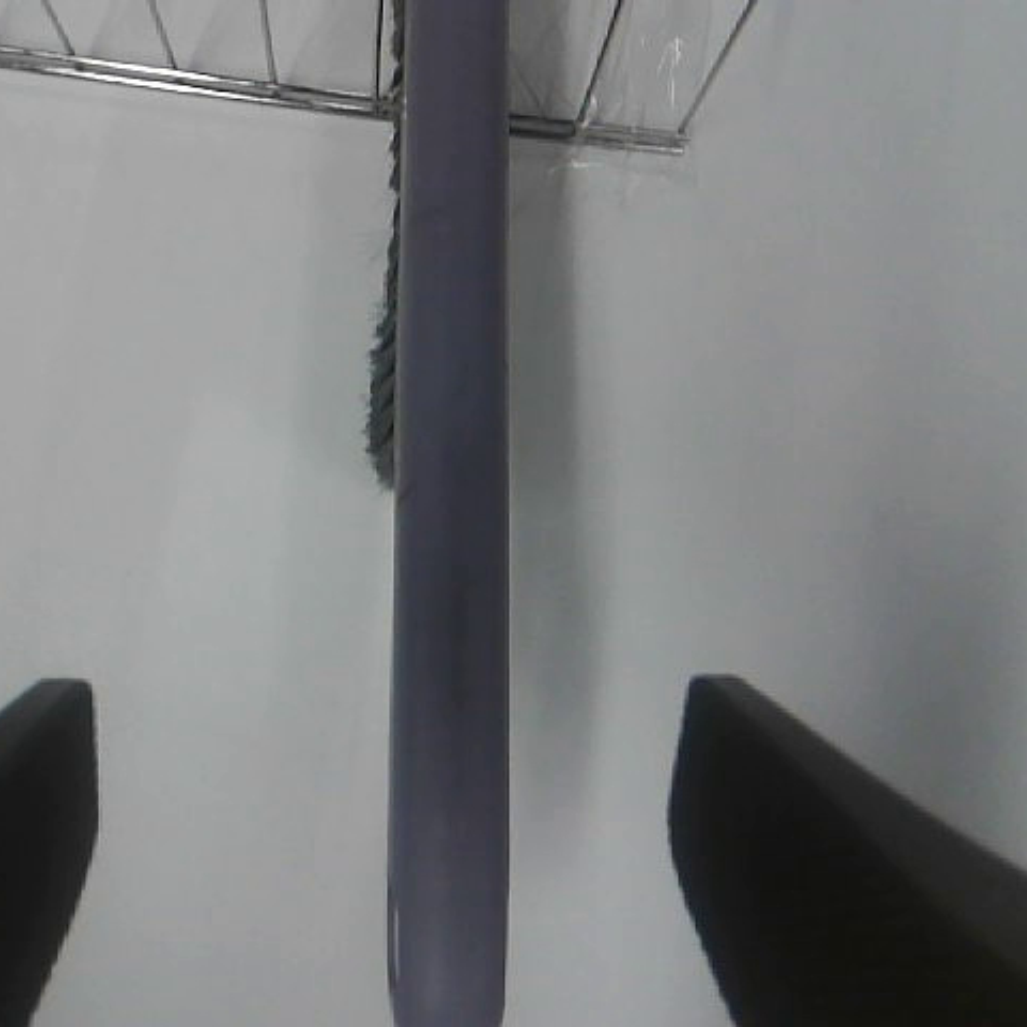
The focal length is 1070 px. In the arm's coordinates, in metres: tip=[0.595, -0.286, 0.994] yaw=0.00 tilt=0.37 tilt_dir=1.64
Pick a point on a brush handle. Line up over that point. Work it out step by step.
Brush handle: pixel (448, 645)
Spot straight below the gripper: (385, 609)
Gap right in the image ≈ 0.014 m
Gap up in the image ≈ -0.007 m
Image right, in the arm's axes = (cos(yaw), sin(yaw)) = (cos(0.00), sin(0.00)) = (1.000, 0.000)
Image up, in the arm's axes = (-sin(yaw), cos(yaw)) = (0.000, 1.000)
Move = gap right × image right + gap up × image up = 0.014 × (1.000, 0.000) + (-0.007) × (0.000, 1.000) = (0.014, -0.007) m
Goal = tip + move = (0.595, -0.286) + (0.014, -0.007) = (0.609, -0.293) m
Length of the move = √(0.014² + (-0.007)²) = 0.016 m
Lined up before the move (within 0.02 m)? 0.016 < 0.02, so yes
